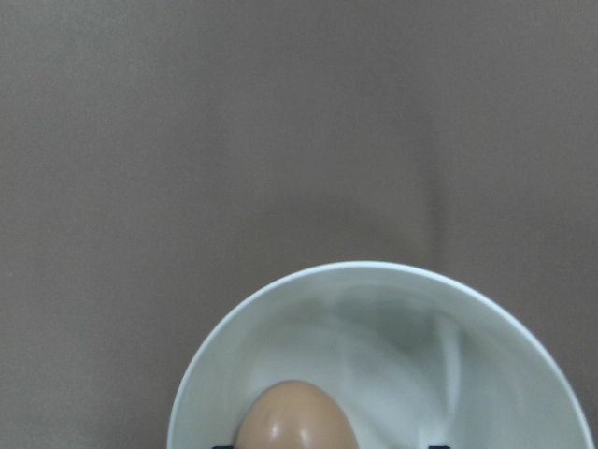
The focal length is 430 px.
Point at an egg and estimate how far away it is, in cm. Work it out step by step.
Position in the image: (293, 415)
Edge pixels: (247, 414), (344, 414)
Size in the image = 344 - 247 = 97 px
True size ≈ 3.5 cm
Depth = focal length · true size / size in the image = 430 · 3.5 / 97 = 15.5 cm
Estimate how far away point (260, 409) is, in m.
0.156
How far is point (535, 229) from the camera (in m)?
0.159
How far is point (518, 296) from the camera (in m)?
0.159
